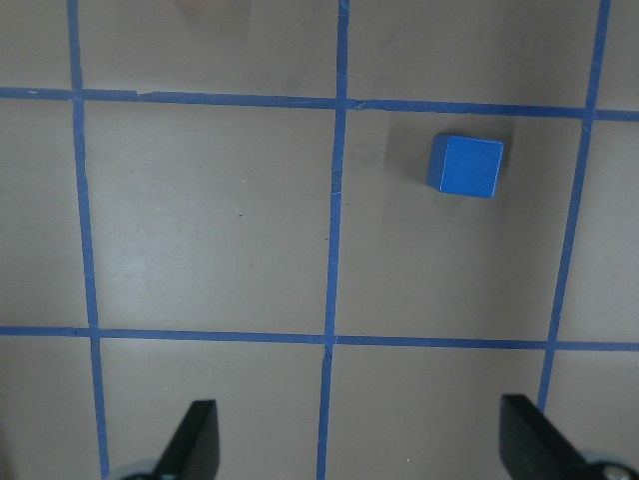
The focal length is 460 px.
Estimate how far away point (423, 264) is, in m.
0.476
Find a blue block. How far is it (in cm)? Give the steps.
Pixel: (464, 162)
Endpoints: (430, 161), (499, 170)
Size in pixels = √((499 − 430)² + (170 − 161)²) = 70 px
Actual size ≈ 6.1 cm
Distance = focal length × actual size ÷ size in pixels = 460 × 6.1 ÷ 70 = 40.1 cm
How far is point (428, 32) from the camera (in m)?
0.425
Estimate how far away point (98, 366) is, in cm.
49.7
